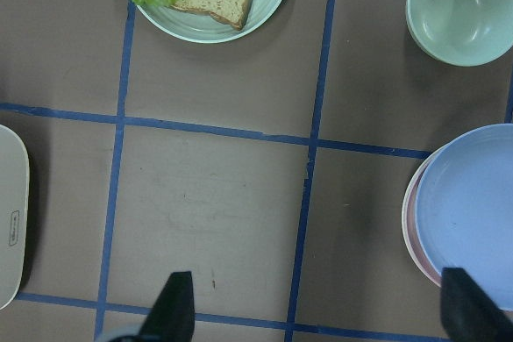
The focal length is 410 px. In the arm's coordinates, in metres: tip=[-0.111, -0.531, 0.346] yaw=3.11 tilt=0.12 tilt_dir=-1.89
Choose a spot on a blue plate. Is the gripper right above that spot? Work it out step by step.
Blue plate: pixel (488, 203)
Going straight down, the gripper lands at: (286, 178)
Error right in the picture ≈ 0.254 m
Error up in the picture ≈ -0.037 m
Picture right, in the arm's axes = (cos(yaw), sin(yaw)) = (cos(3.11), sin(3.11)) = (-1.000, 0.032)
Picture up, in the arm's axes = (-sin(yaw), cos(yaw)) = (-0.032, -1.000)
Move = error right · picture right + error up · picture up = 0.254 · (-1.000, 0.032) + (-0.037) · (-0.032, -1.000) = (-0.253, 0.045) m
New position = tip + move = (-0.111, -0.531) + (-0.253, 0.045) = (-0.364, -0.486) m
Distance to move = √((-0.253)² + 0.045²) = 0.257 m
Lined up (within 0.02 m)? 0.257 ≥ 0.02, so no
